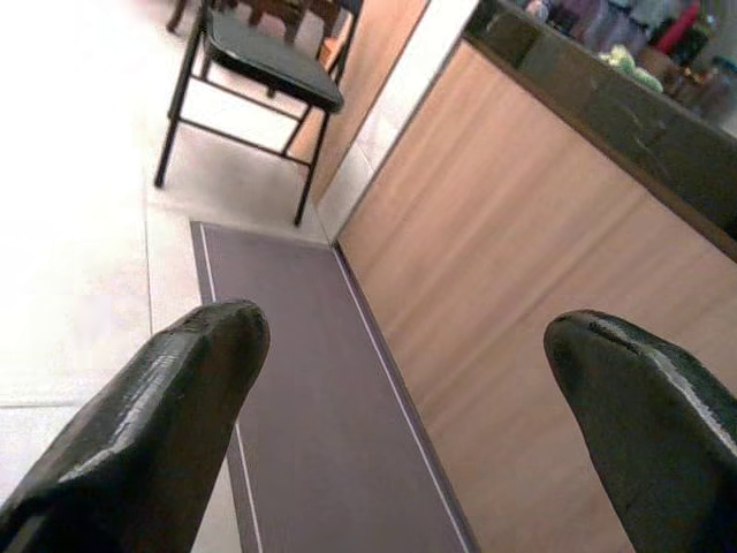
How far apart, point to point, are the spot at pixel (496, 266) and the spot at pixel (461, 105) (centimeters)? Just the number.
43.0

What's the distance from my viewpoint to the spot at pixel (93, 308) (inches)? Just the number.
35.8

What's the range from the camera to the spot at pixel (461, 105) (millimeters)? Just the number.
1162

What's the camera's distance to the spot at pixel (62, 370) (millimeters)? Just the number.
805

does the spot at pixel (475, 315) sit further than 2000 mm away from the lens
Nope

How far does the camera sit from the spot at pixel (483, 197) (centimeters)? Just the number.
107.4

